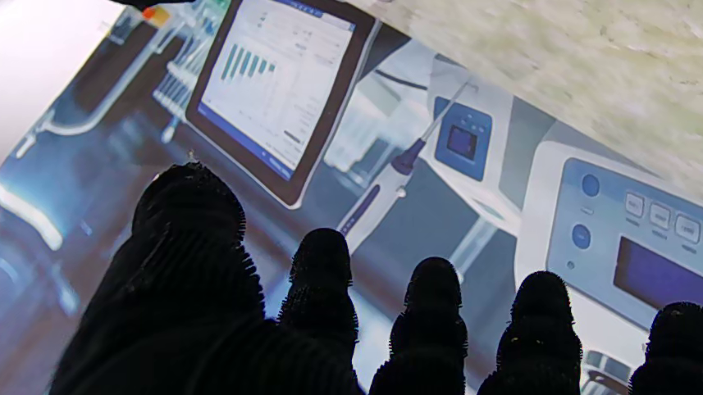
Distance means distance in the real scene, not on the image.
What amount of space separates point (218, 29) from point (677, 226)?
35.48 inches

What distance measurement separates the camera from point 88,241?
1.00 metres

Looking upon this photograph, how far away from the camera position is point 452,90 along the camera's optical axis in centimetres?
68.8

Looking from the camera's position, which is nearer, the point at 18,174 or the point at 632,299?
the point at 632,299

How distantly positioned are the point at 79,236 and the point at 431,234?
0.77 m

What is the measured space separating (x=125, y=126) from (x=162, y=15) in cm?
26.3

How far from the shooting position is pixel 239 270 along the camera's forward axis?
0.08 metres

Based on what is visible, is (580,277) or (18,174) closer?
(580,277)

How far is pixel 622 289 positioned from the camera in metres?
0.52

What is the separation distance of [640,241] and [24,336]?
3.898 ft

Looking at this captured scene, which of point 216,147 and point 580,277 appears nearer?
point 580,277

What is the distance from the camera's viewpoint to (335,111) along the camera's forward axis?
0.78m

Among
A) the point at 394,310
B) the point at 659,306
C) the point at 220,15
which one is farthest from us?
the point at 220,15

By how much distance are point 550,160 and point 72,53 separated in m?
1.24

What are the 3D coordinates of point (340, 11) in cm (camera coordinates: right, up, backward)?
(-1.7, 34.6, -83.1)

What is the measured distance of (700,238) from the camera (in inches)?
19.69

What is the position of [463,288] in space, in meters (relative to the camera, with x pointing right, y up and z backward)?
(0.154, -0.124, -0.603)

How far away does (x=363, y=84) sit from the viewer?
2.518 ft

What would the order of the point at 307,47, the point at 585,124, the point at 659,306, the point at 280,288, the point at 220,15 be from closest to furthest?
the point at 585,124, the point at 659,306, the point at 280,288, the point at 307,47, the point at 220,15

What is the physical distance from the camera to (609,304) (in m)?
0.53

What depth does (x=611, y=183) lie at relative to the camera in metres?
0.56

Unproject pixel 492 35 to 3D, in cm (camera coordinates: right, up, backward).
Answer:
(12.9, 14.8, -39.2)

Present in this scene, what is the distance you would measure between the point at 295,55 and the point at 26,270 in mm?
769
